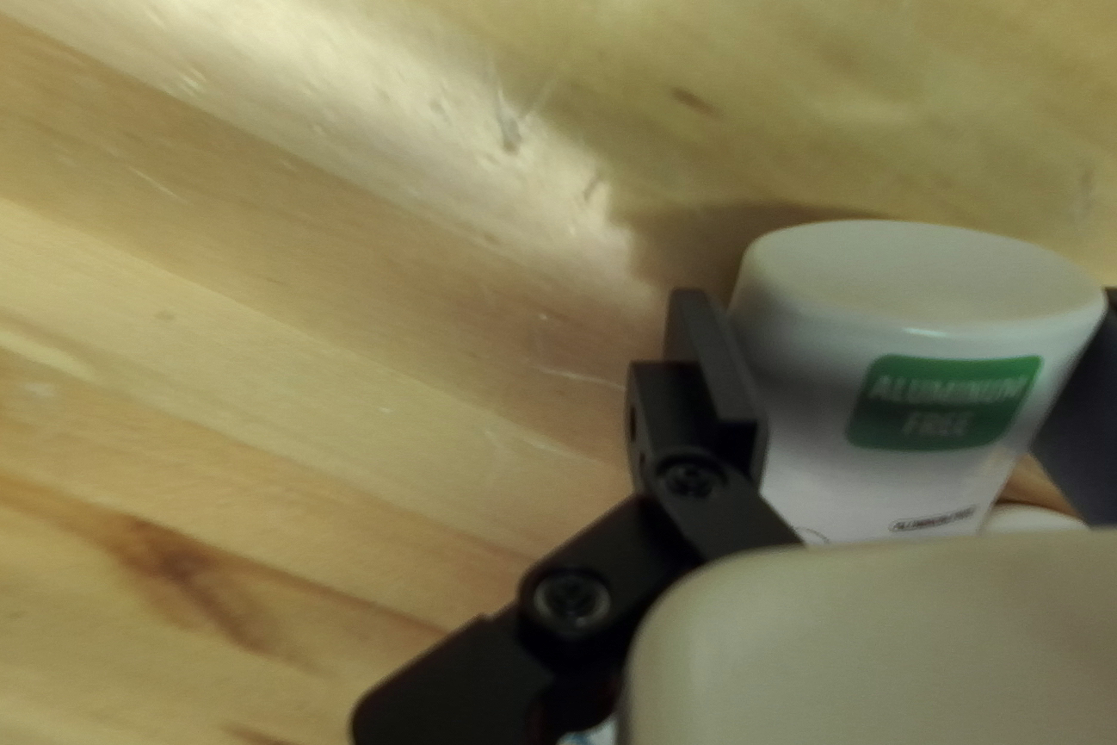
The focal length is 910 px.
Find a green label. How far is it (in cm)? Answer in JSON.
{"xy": [937, 402], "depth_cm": 13.3}
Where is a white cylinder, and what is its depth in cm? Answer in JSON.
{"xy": [914, 325], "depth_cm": 12.8}
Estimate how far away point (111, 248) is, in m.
0.179
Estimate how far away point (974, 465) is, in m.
0.142
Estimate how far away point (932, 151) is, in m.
0.162
